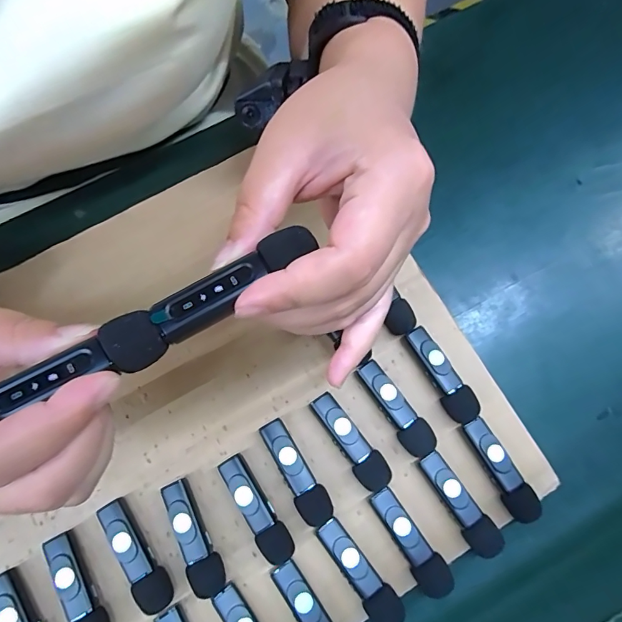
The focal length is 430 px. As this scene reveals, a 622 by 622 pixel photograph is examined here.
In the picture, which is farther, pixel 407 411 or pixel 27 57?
pixel 407 411

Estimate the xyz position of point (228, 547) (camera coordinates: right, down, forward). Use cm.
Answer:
(-4.9, 14.1, 24.3)

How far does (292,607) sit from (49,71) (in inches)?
11.51

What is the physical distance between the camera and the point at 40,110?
0.694 feet

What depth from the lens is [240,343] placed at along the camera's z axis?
0.276 meters

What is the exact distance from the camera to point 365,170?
5.80 inches

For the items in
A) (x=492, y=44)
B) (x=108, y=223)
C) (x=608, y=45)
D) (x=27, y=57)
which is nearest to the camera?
(x=27, y=57)

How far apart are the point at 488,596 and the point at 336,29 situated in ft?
1.092

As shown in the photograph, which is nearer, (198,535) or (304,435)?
(198,535)

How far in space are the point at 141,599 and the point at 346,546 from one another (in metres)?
0.116

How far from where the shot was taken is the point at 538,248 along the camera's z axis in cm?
31.1

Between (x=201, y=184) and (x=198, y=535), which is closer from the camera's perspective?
(x=198, y=535)

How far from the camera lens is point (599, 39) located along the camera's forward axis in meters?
0.365

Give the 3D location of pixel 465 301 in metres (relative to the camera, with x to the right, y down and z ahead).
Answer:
(0.105, -0.005, 0.293)

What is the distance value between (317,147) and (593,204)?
25.4cm

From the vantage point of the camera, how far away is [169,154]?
1.049ft

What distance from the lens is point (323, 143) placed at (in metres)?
0.163

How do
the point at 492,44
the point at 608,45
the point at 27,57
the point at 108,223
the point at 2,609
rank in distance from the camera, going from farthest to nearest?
1. the point at 492,44
2. the point at 608,45
3. the point at 108,223
4. the point at 2,609
5. the point at 27,57

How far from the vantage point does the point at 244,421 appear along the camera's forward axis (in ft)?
0.860

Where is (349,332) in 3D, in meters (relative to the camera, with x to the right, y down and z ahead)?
(0.018, 0.011, 0.200)

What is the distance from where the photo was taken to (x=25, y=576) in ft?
0.760

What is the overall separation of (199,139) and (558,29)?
31.7 cm

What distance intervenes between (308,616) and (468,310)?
0.210m
